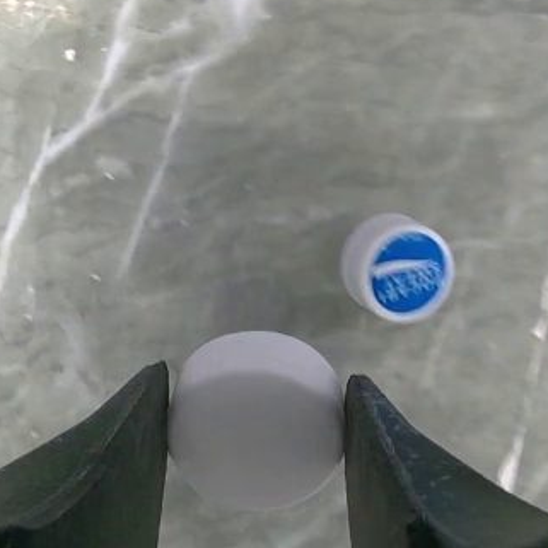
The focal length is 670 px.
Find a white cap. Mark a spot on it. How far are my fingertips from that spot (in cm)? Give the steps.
Where the fingertips would meet: at (263, 386), depth ≈ 14.9 cm
White cap: at (396, 260), depth ≈ 19.1 cm
Ahead = object depth - fingertip depth = 19.1 - 14.9 = 4.2 cm
Right of the fingertips ≈ 3.6 cm
Down from the fingertips ≈ -3.1 cm
Distance = sqrt(ahead^2 + right^2 + down^2) = sqrt(4.2^2 + 3.6^2 + (-3.1)^2) = 6.3 cm
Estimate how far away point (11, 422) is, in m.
0.190
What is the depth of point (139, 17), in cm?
16.9
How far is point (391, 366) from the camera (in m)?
0.219
